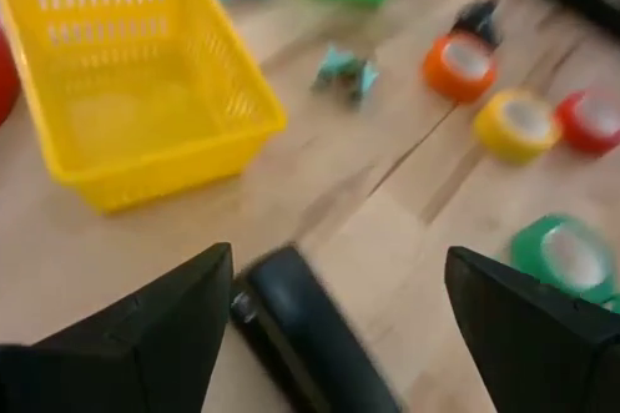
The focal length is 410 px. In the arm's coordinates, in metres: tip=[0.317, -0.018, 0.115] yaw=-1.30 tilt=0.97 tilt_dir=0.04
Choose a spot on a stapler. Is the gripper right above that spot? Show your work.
Stapler: at (301, 326)
Going straight down, the gripper lands at: (275, 327)
Error right in the picture ≈ 0.011 m
Error up in the picture ≈ 0.001 m
Picture right, in the arm's axes = (cos(yaw), sin(yaw)) = (cos(-1.30), sin(-1.30)) = (0.267, -0.964)
Picture up, in the arm's axes = (-sin(yaw), cos(yaw)) = (0.964, 0.267)
Move = error right × picture right + error up × picture up = 0.011 × (0.267, -0.964) + 0.001 × (0.964, 0.267) = (0.004, -0.010) m
Target = tip + move = (0.317, -0.018) + (0.004, -0.010) = (0.321, -0.028) m
Distance to move = √(0.004² + (-0.010)²) = 0.011 m
Lined up (within 0.02 m)? 0.011 < 0.02, so yes
